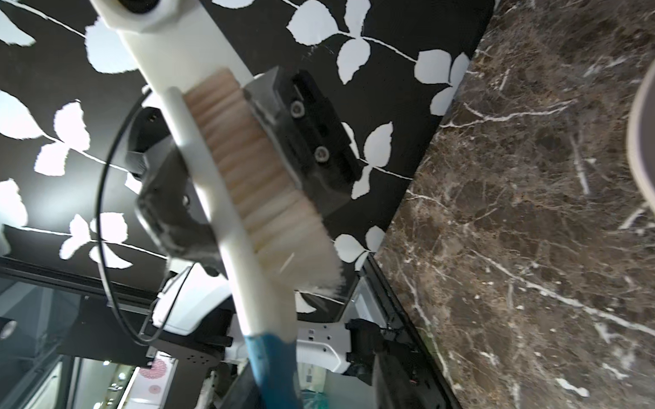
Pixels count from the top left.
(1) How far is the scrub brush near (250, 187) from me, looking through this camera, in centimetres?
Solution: 9 cm, roughly.
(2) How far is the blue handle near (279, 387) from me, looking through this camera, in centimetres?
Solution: 8 cm, roughly.
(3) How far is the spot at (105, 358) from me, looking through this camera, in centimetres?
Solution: 74 cm, roughly.
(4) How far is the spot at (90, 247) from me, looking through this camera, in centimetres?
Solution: 65 cm, roughly.
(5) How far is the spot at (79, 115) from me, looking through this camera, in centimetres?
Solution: 56 cm, roughly.
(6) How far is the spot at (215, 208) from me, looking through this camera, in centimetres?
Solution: 8 cm, roughly.
